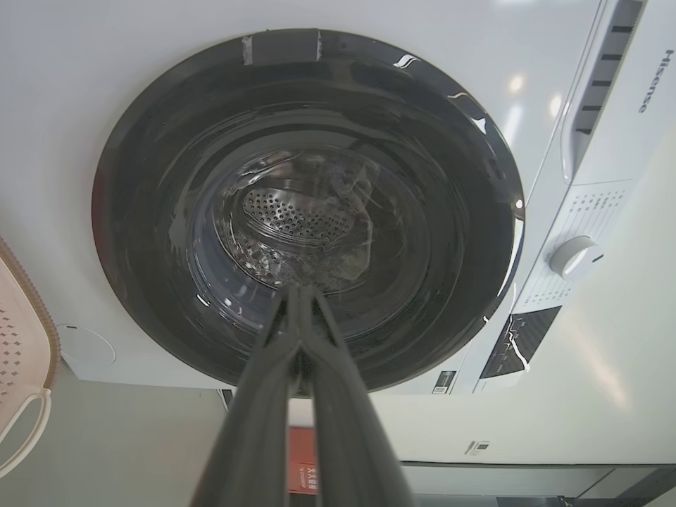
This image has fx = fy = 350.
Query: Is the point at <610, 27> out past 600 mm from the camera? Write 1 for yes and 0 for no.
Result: 0
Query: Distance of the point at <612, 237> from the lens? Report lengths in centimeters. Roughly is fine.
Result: About 53 cm.
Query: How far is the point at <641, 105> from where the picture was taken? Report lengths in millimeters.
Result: About 374 mm.
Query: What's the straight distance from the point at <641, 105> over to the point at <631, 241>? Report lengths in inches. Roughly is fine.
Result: About 9 in.
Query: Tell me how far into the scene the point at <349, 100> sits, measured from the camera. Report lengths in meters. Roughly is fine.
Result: About 0.33 m.
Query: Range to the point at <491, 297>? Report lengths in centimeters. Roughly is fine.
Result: About 46 cm.
